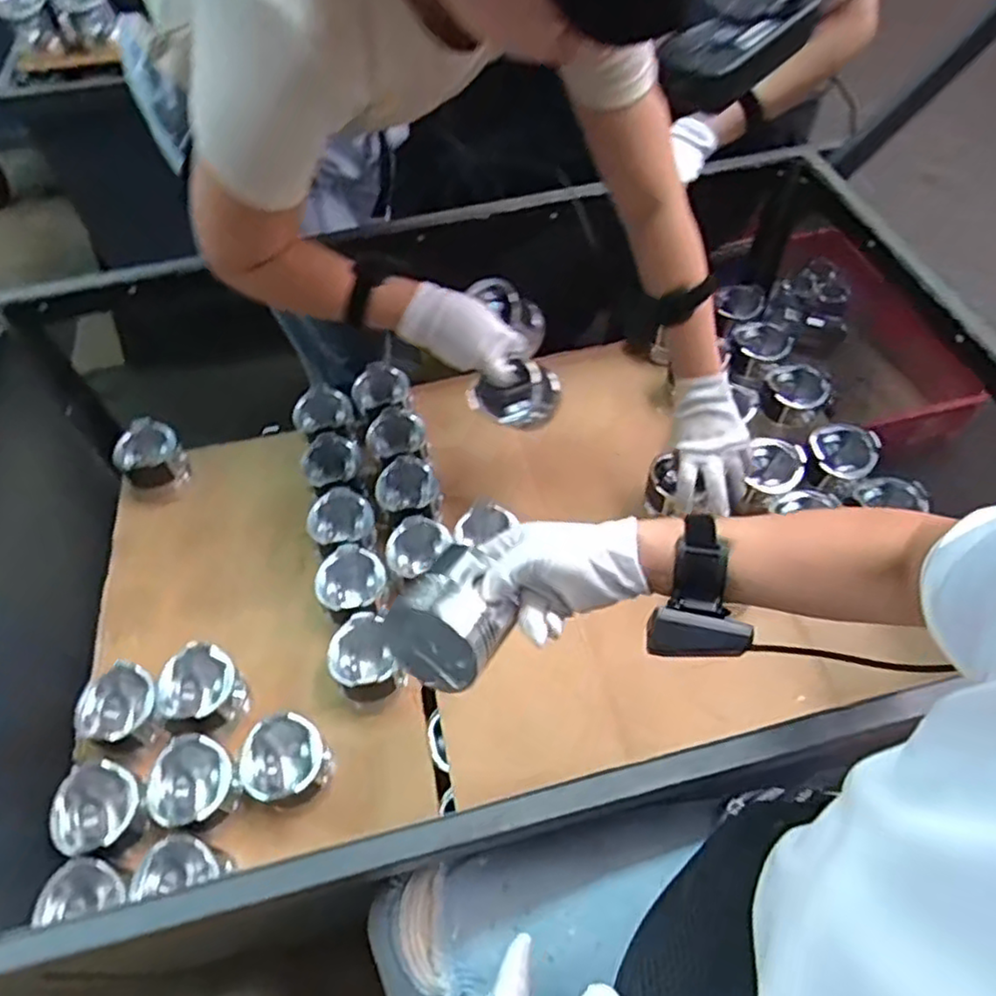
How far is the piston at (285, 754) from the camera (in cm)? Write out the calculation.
Endpoints: (237, 763), (333, 763)
Actual size ≈ 9.9 cm
Apparent size = 333 - 237 = 96 px
Focal length ≈ 690 px
Depth = focal length × actual size / apparent size = 690 × 9.9 / 96 = 71.2 cm
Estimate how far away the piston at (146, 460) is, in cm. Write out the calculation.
Endpoints: (111, 457), (188, 457)
Actual size ≈ 10.9 cm
Apparent size = 188 - 111 = 77 px
Depth = focal length × actual size / apparent size = 690 × 10.9 / 77 = 97.7 cm
